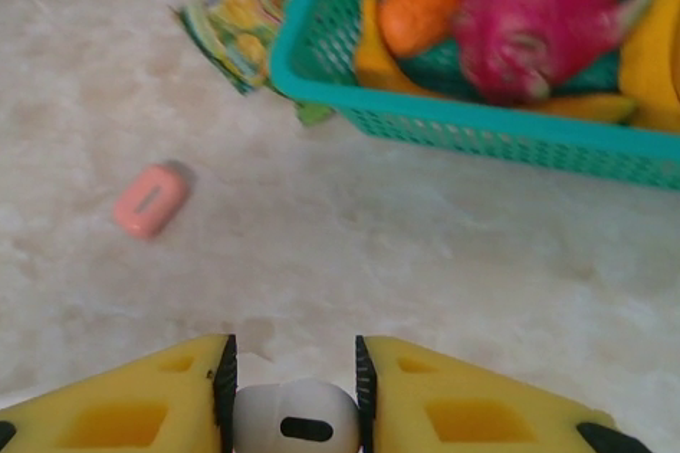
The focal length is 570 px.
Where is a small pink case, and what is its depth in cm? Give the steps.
Location: (145, 207)
Edge pixels: (125, 229), (178, 171)
Size in pixels = √((178 - 125)² + (229 - 171)²) = 79 px
True size ≈ 6.1 cm
Distance from the camera = focal length × true size / size in pixels = 570 × 6.1 / 79 = 44.0 cm
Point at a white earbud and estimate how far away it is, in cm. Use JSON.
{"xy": [296, 427], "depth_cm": 8.8}
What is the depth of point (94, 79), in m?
0.561
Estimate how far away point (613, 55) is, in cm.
39.5
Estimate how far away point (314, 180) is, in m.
0.432
